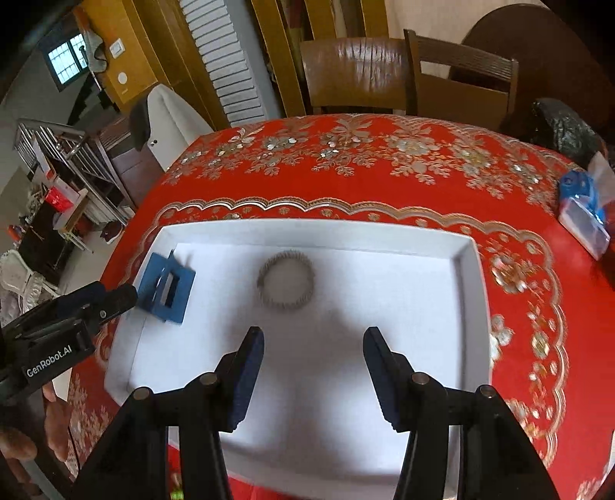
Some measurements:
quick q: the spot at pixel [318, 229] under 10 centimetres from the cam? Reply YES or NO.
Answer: NO.
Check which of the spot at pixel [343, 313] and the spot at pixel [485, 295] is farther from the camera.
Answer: The spot at pixel [343, 313].
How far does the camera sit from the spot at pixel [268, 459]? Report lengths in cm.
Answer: About 14.3 centimetres.
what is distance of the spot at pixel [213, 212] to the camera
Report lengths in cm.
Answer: About 29.3 centimetres.
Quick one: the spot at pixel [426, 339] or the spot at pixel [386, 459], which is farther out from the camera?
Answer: The spot at pixel [426, 339].
